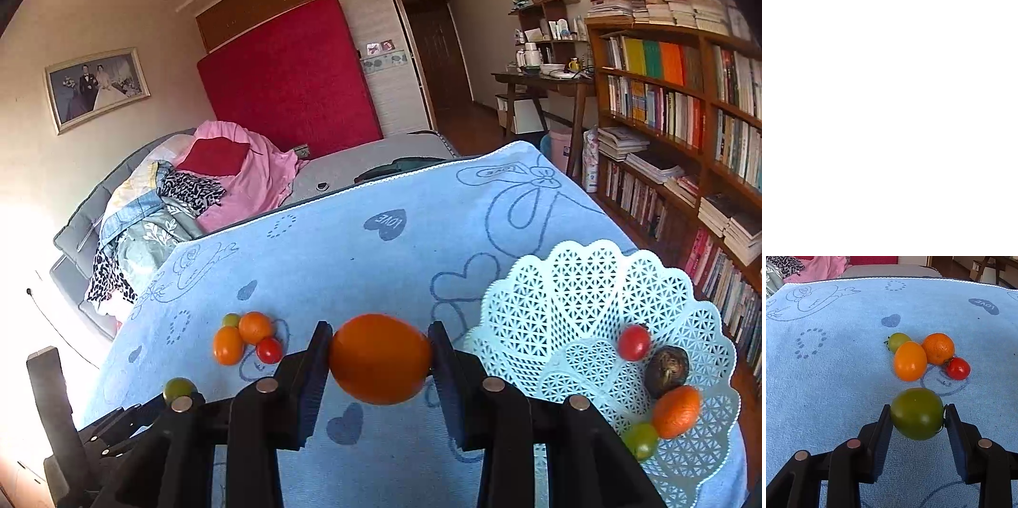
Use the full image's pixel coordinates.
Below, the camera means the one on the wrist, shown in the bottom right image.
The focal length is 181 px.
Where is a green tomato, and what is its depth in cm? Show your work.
Location: (917, 412)
Opposite edges: (890, 414), (943, 414)
Apparent span = 943 - 890 = 53 px
Actual span ~ 3.2 cm
Distance = focal length * actual span / apparent span = 181 * 3.2 / 53 = 10.9 cm
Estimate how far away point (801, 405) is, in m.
0.153
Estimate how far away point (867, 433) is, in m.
0.084
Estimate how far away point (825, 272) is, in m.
1.237
